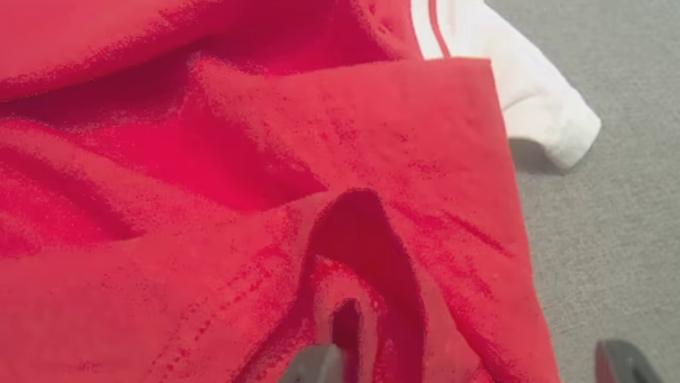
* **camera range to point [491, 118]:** 21 cm.
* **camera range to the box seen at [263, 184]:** Not in frame.
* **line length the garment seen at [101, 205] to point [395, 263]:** 9 cm.
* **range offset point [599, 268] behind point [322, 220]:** 7 cm.
